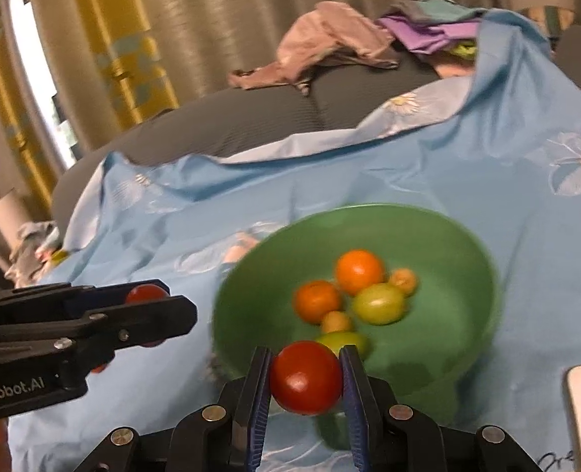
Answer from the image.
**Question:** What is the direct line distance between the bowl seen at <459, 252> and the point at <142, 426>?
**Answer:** 325 mm

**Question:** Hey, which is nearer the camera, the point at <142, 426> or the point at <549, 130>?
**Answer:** The point at <142, 426>

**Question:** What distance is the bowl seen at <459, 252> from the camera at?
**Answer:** 221 mm

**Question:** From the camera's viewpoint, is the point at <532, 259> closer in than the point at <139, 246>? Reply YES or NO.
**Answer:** YES

